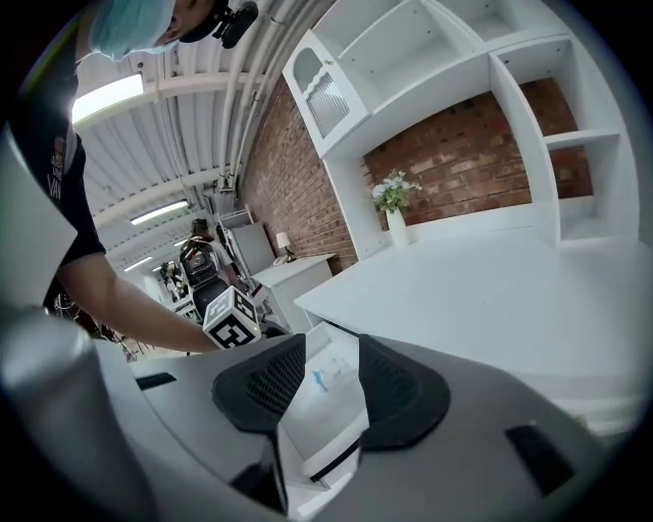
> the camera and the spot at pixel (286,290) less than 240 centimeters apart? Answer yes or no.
yes
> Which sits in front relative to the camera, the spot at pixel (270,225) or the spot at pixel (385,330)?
the spot at pixel (385,330)
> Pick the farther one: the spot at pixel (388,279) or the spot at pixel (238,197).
the spot at pixel (238,197)
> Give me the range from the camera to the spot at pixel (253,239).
around 239.9 centimeters
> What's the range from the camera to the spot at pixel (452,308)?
around 21.9 centimeters
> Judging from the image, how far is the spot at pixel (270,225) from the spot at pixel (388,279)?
around 229.3 centimeters
